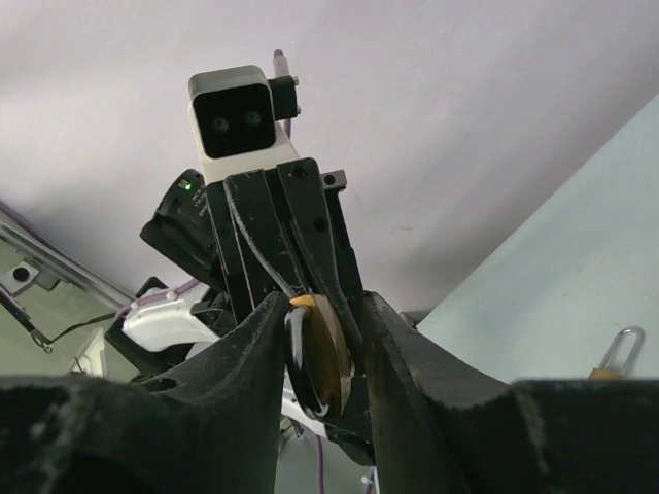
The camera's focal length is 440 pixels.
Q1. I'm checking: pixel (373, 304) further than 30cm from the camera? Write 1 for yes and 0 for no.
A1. 0

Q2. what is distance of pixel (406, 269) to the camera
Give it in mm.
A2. 806

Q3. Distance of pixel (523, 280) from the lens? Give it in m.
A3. 0.617

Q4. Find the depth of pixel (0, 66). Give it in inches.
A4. 25.9

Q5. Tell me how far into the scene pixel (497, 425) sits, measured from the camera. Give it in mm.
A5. 38

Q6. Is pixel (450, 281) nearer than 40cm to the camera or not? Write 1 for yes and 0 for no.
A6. 0

